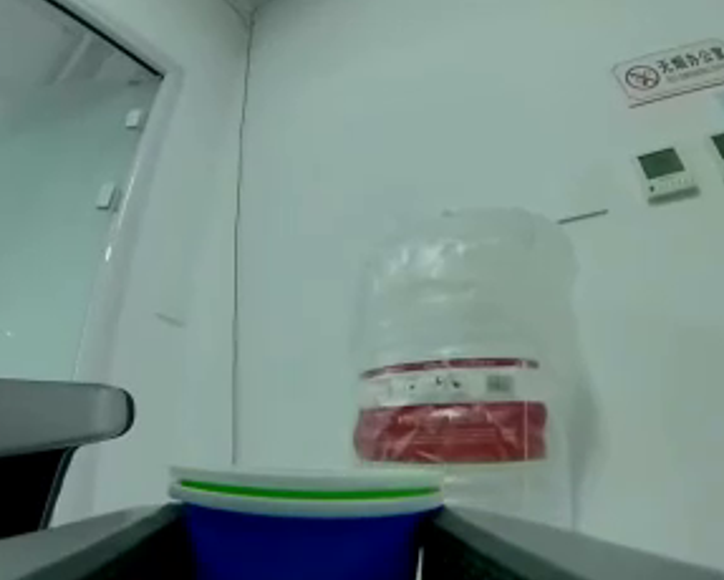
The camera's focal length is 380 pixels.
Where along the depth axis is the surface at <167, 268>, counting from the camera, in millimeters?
1011 millimeters
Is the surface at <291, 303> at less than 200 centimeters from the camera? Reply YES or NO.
YES
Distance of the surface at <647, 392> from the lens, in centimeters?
47.5 centimeters
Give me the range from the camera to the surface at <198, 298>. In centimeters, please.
104.7 centimeters
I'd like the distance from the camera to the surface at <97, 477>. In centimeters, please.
69.6 centimeters
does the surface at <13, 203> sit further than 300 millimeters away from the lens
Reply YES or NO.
YES
